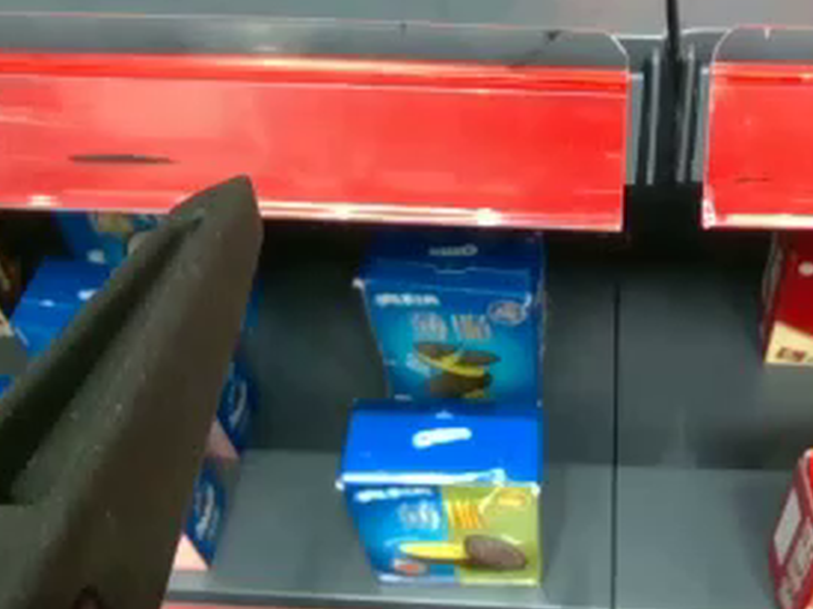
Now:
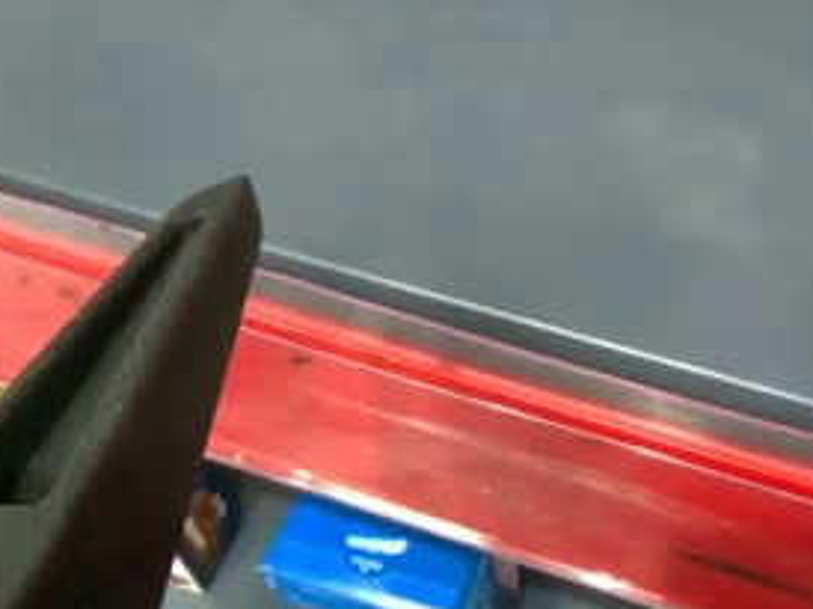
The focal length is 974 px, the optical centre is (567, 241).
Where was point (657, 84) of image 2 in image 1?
out of view
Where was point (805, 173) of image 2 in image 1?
out of view
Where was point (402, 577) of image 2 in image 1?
hidden
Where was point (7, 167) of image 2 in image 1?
out of view
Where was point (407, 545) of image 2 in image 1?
hidden
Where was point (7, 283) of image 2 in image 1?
out of view
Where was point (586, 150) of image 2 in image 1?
out of view
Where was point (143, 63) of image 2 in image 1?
out of view
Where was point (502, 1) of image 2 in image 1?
out of view
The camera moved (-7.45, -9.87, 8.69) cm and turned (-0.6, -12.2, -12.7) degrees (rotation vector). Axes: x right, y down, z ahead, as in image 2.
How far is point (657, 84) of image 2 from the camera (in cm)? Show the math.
In image 1: out of view, so can't triangulate
Depth ≈ 20.7 cm
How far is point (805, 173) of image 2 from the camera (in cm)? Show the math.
In image 1: out of view, so can't triangulate
Depth ≈ 19.1 cm
